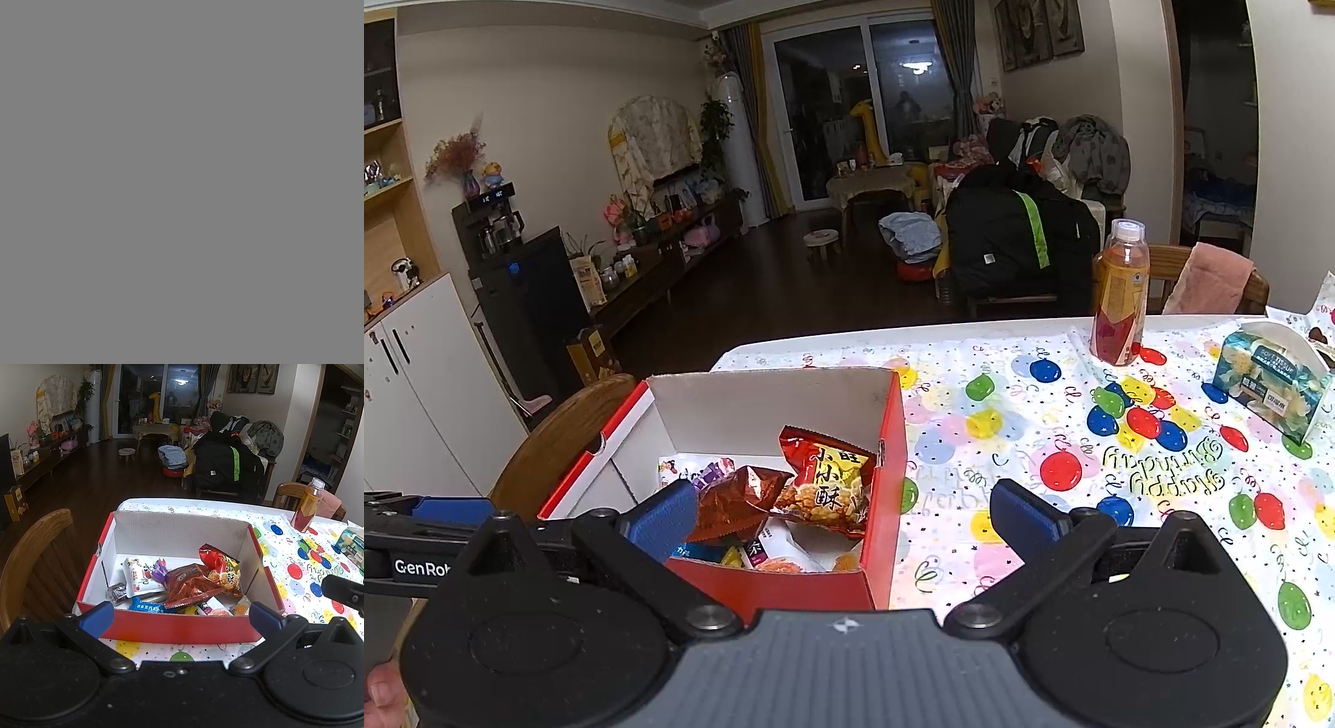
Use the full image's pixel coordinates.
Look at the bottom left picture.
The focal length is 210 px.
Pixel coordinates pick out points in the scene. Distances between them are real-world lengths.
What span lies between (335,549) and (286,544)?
0.219 m

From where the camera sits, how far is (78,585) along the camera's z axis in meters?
0.684

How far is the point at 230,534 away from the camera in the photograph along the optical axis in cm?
42.6

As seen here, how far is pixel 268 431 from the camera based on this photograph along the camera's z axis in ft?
6.025

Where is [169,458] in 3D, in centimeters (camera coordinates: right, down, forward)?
(-16.1, -110.8, 248.3)

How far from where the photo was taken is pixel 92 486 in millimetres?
2277

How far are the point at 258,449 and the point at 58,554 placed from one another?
210.2cm

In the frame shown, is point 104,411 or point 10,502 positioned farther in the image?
point 104,411

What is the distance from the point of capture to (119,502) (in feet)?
6.684

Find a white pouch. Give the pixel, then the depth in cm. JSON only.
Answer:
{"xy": [139, 576], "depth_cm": 34.5}

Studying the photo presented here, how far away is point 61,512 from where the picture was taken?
0.535m

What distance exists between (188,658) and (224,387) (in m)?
5.054

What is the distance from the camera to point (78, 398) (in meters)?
2.965

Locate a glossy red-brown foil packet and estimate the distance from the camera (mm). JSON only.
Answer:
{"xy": [189, 585], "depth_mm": 296}

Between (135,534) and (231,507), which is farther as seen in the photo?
(231,507)

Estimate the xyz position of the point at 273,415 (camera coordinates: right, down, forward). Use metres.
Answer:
(1.066, -1.546, 1.937)

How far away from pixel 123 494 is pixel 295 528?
1.912 m

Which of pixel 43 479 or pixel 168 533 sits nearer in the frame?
pixel 168 533

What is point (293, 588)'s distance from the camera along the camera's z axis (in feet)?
1.397
